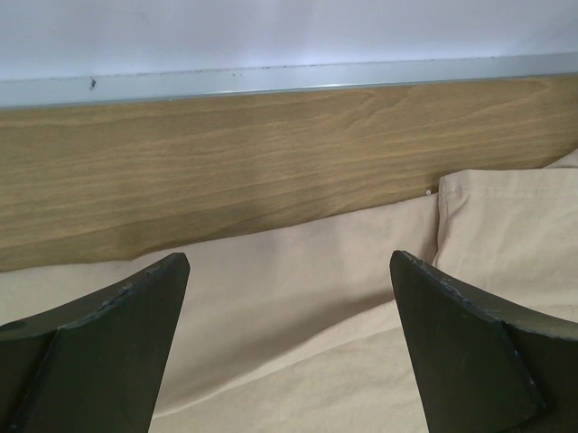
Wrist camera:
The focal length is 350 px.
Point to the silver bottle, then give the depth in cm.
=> The camera can't see the silver bottle from here.
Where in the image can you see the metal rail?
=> (270, 79)
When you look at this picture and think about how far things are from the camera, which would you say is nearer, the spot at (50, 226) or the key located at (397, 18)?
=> This photo doesn't show any key.
